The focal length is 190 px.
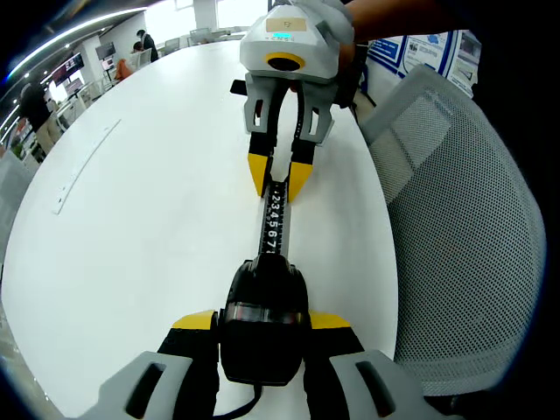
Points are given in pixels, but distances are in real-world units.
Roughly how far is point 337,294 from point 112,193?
35.2 centimetres

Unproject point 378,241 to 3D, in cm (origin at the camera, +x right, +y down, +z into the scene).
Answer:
(12.2, 2.3, 18.3)

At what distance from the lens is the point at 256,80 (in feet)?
0.471

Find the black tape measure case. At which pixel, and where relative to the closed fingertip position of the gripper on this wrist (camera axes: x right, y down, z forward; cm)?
[265, 337], offset (-0.6, -0.5, -4.2)

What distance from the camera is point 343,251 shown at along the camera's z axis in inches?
7.08

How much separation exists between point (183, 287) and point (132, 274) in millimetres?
74

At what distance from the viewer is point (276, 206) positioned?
0.642 feet

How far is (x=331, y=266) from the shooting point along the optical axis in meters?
0.173

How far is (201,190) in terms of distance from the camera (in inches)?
8.52

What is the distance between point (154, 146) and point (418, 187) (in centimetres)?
43.9

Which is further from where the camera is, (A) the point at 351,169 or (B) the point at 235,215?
(A) the point at 351,169

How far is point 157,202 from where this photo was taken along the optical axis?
21.0 cm

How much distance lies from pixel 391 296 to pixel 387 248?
55mm

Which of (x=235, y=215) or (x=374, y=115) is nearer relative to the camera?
(x=235, y=215)

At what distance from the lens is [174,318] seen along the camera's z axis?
0.488 feet

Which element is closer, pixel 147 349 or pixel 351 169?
pixel 147 349

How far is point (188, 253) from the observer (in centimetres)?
18.0

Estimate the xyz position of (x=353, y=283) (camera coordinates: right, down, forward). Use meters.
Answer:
(0.083, 0.062, 0.164)
